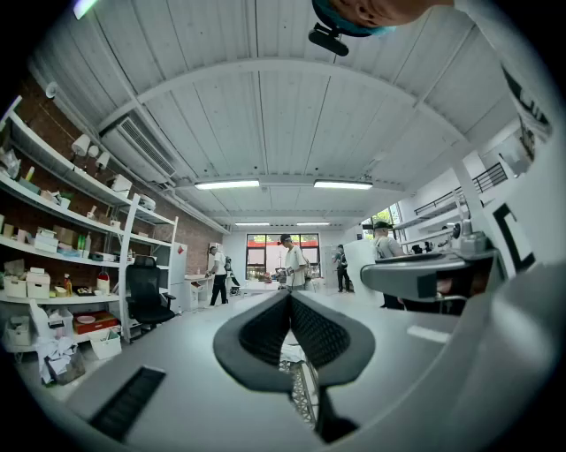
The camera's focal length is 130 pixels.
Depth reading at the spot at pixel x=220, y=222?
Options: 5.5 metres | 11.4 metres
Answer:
5.5 metres
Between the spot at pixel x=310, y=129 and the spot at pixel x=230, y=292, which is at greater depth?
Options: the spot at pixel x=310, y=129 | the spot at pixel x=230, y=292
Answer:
the spot at pixel x=230, y=292
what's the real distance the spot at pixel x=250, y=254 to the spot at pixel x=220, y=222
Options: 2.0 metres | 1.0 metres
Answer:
2.0 metres
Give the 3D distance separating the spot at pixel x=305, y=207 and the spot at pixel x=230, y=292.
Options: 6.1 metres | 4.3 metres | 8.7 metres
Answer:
4.3 metres
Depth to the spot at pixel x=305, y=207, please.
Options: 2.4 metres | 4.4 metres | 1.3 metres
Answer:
4.4 metres
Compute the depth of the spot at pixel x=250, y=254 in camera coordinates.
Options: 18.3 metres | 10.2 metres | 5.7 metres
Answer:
5.7 metres
